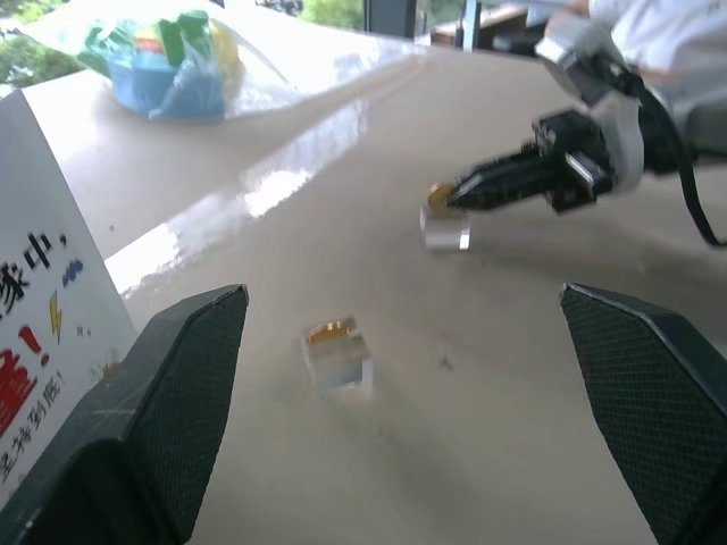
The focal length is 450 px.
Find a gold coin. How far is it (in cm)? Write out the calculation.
Pixel: (440, 192)
Edge pixels: (433, 209), (445, 182)
Size in the image = sqrt((445 - 433)**2 + (209 - 182)**2) = 30 px
Actual size ~ 2.0 cm
Depth = focal length * actual size / size in the image = 450 * 2.0 / 30 = 30.0 cm
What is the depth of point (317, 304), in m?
0.27
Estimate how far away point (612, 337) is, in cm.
8.1
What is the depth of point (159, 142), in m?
0.44
